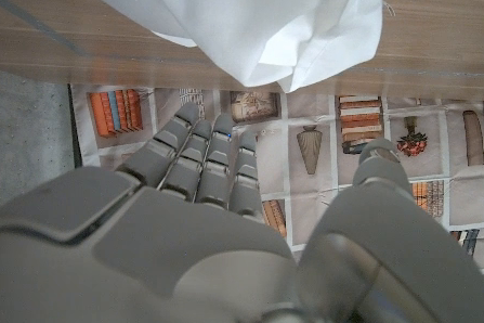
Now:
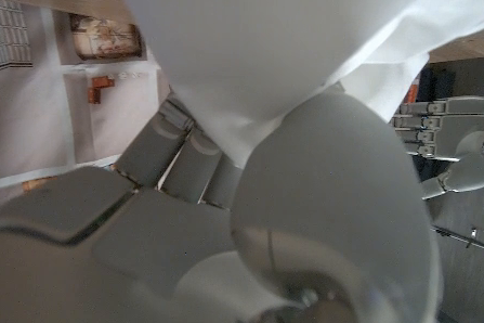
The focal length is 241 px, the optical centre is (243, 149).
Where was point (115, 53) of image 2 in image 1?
[258, 116]
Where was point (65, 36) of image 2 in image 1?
[226, 107]
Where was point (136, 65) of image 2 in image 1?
[273, 123]
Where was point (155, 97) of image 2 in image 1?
[285, 148]
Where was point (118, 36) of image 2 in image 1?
[260, 102]
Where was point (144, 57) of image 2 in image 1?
[279, 117]
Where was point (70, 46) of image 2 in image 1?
[229, 113]
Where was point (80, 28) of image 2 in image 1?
[236, 100]
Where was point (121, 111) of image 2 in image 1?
[260, 160]
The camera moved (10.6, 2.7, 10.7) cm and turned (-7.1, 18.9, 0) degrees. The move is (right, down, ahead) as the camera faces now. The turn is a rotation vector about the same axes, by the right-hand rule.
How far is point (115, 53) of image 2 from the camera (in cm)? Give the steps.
In image 1: (258, 116)
Lens distortion: small, but non-square pixels can throw off triangulation
Estimated depth ≈ 53.3 cm
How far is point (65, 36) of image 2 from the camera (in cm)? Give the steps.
In image 1: (226, 107)
Lens distortion: small, but non-square pixels can throw off triangulation
Estimated depth ≈ 49.4 cm
